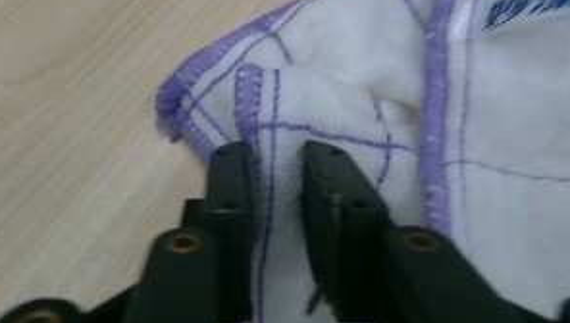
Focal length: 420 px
The depth of the spot at pixel (332, 214) is 7.5 centimetres.
Comparing the spot at pixel (353, 24) with the spot at pixel (301, 85), the nearer to the camera is the spot at pixel (301, 85).
The photo places the spot at pixel (155, 183) at a depth of 11.3 centimetres.
The camera's distance to the spot at pixel (25, 210) comes out to 10.7 centimetres.
From the lens, the spot at pixel (70, 227) is about 10.7 centimetres away.
